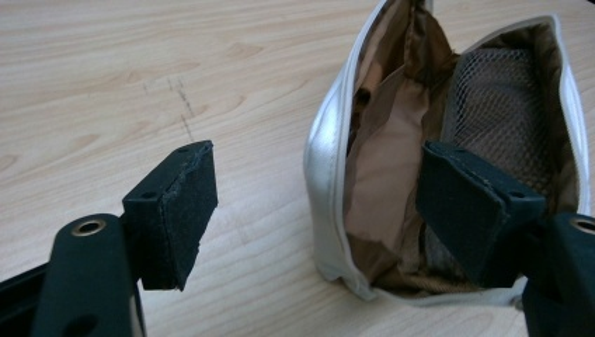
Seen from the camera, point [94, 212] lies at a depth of 19.0 centimetres.
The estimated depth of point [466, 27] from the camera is 39.1 centimetres.
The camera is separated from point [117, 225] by 7.1 centimetres.
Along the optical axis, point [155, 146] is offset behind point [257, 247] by 3.4 centimetres.
